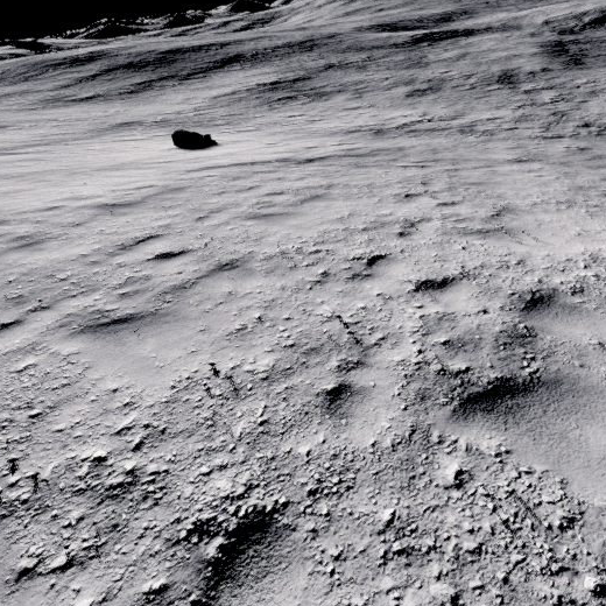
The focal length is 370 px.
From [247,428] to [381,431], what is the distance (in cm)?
106

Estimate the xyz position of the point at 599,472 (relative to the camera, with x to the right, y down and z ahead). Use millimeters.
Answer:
(2018, 1155, 2464)

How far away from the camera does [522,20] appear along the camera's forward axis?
193 ft

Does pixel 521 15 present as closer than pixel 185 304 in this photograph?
No

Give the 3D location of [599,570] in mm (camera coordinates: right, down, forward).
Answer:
(1634, 1474, 1982)

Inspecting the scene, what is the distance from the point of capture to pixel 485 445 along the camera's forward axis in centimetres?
269

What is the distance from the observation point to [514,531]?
2180 millimetres

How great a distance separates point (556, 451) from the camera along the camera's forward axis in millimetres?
2618

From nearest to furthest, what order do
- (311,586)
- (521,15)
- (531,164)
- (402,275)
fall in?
1. (311,586)
2. (402,275)
3. (531,164)
4. (521,15)

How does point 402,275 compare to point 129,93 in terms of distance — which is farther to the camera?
point 129,93

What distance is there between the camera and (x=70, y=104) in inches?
1710

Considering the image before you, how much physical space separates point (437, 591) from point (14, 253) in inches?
307

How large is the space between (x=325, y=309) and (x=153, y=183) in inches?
355

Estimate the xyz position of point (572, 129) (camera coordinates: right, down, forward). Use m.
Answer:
(13.58, -8.68, 18.65)

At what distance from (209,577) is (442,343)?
279 centimetres

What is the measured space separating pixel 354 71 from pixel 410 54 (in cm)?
1034

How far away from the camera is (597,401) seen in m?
2.98

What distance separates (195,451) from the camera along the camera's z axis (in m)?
2.81

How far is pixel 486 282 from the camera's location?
15.6ft

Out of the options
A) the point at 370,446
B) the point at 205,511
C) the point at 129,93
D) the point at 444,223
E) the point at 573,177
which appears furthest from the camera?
the point at 129,93

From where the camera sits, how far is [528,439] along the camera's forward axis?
271 cm

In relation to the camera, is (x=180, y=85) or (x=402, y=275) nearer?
(x=402, y=275)

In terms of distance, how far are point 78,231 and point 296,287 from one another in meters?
5.14
